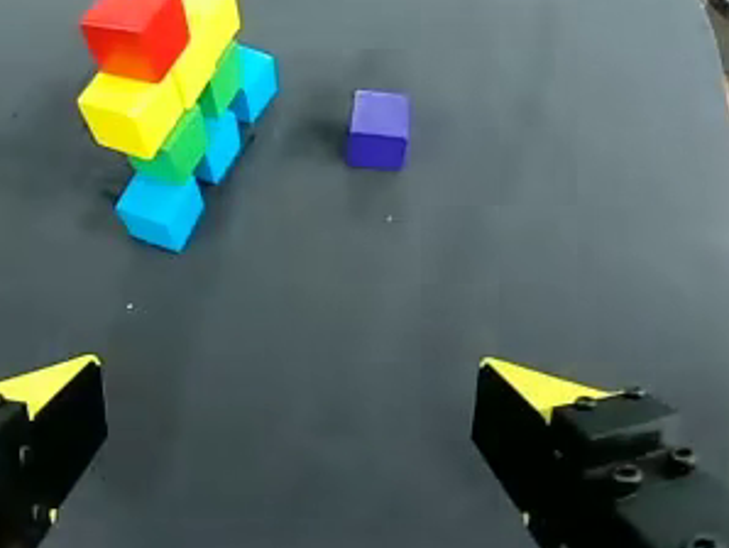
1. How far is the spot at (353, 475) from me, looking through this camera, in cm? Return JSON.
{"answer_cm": 21.5}
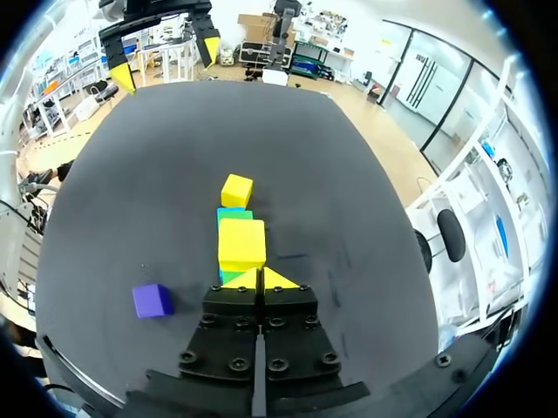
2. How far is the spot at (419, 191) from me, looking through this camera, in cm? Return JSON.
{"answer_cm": 161.8}
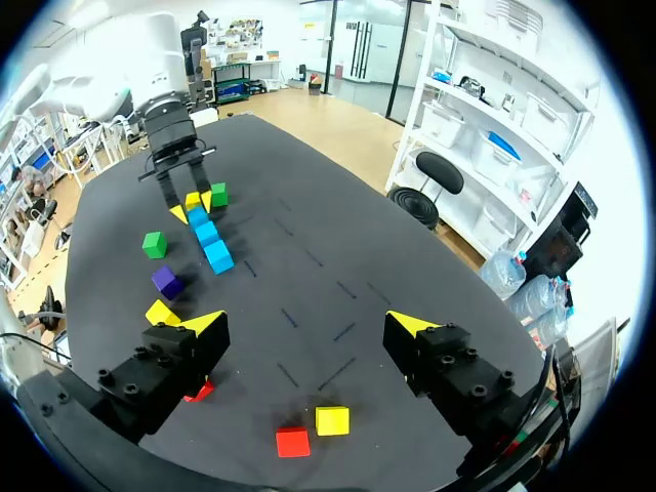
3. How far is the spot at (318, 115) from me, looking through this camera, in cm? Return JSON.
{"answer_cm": 268.0}
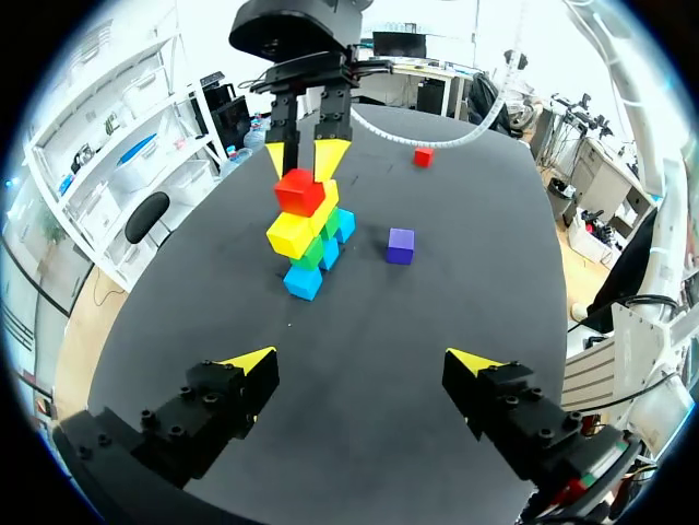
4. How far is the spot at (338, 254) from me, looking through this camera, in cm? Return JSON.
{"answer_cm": 28.7}
